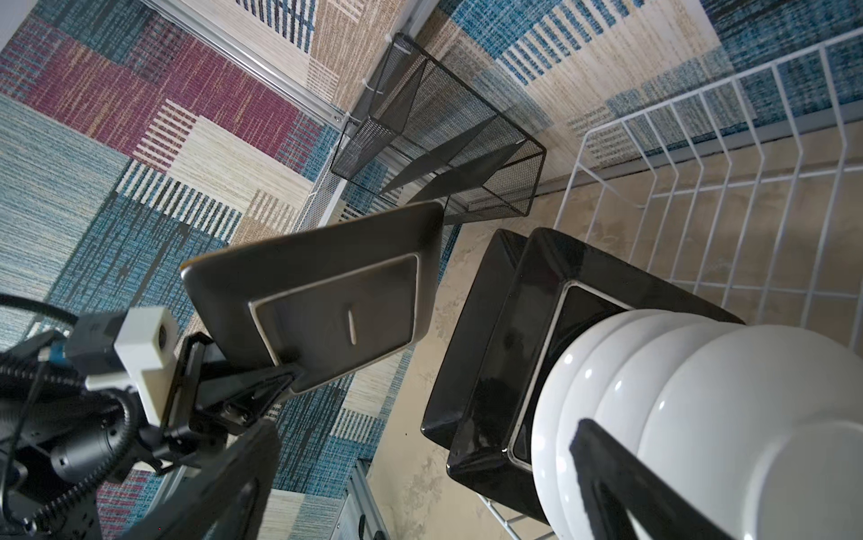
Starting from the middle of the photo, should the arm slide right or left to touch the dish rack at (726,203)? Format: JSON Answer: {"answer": "right"}
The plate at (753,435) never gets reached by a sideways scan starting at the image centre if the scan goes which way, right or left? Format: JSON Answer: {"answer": "left"}
